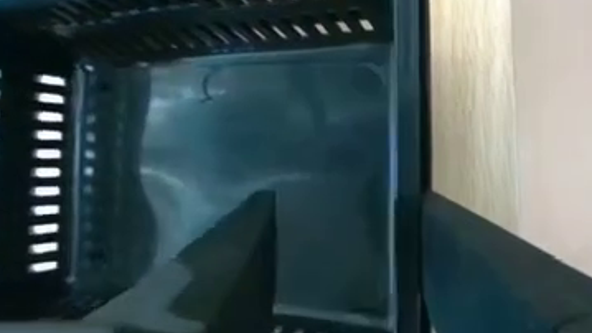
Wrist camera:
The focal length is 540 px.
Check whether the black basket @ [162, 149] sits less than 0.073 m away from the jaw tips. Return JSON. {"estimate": false}
